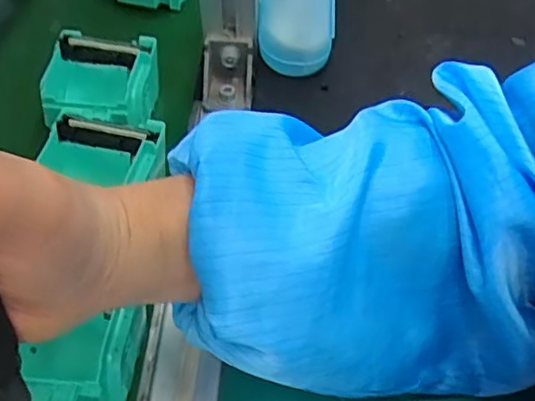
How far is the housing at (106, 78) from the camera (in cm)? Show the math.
Endpoints: (40, 81), (159, 81)
True size: about 8.8 cm
Size in the image = 159 - 40 = 119 px
Focal length: about 590 px
Distance from the camera = focal length * true size / size in the image = 590 * 8.8 / 119 = 43.6 cm
